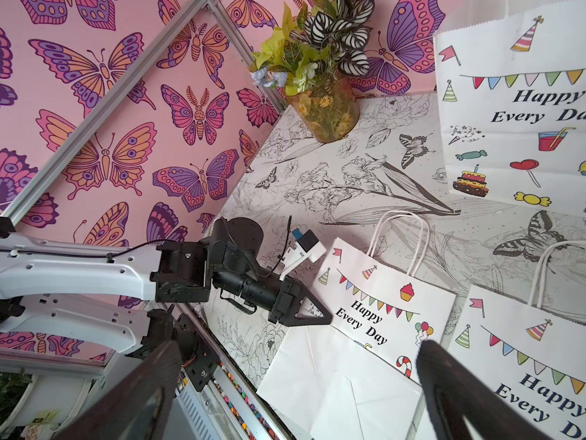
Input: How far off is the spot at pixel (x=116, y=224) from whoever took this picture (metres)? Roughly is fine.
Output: 0.71 metres
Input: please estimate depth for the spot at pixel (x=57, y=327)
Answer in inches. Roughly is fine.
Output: 14 inches
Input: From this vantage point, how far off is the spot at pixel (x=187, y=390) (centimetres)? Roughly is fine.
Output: 55 centimetres
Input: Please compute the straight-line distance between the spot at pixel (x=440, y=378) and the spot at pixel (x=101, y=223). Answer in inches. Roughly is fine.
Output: 33 inches
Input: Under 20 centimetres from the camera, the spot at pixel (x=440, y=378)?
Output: yes
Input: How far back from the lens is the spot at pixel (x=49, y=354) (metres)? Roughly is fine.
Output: 0.68 metres
